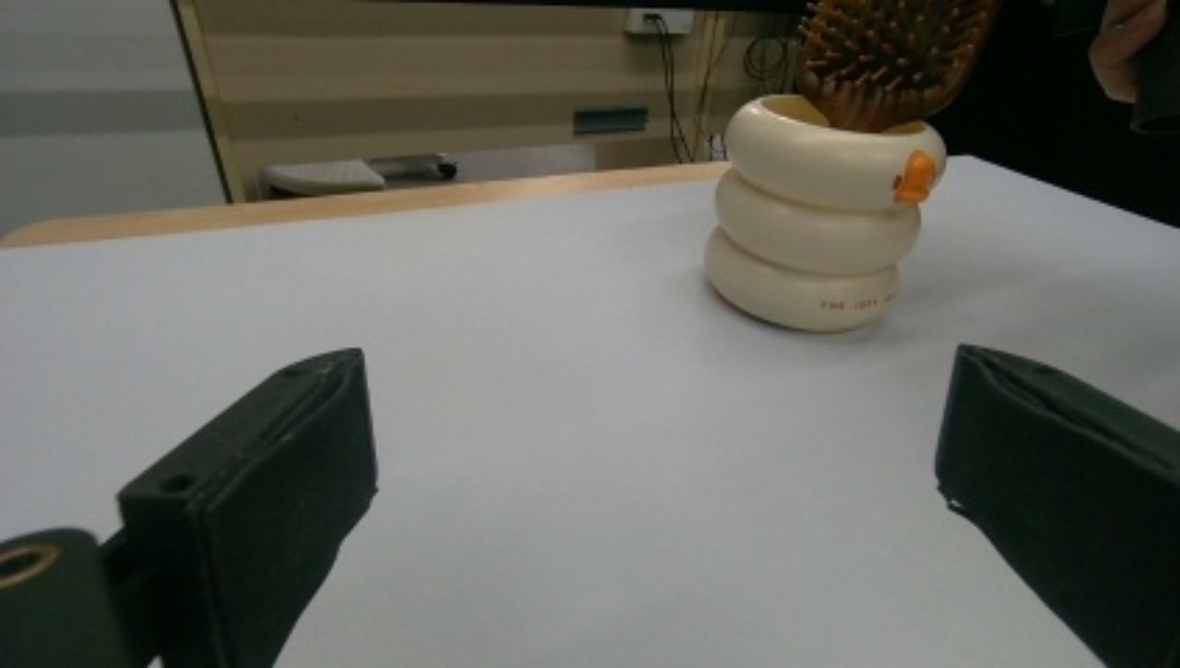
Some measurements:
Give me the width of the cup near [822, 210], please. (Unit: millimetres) 98 millimetres
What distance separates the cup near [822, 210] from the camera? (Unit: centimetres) 27.7 centimetres
